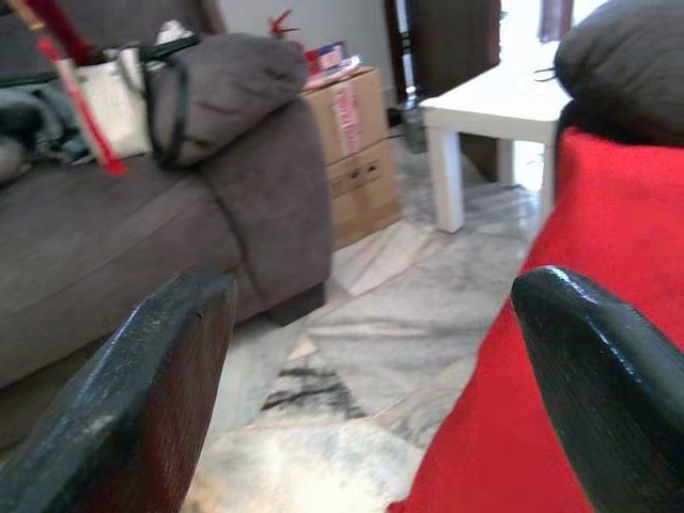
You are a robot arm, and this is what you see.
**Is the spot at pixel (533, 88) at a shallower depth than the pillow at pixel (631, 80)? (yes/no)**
no

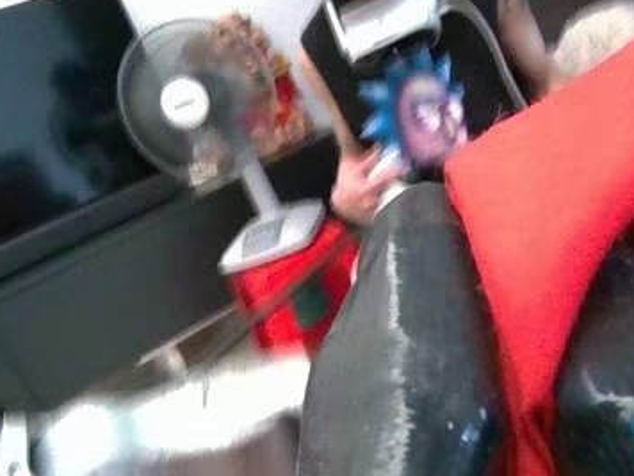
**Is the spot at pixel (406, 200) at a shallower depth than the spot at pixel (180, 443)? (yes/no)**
yes

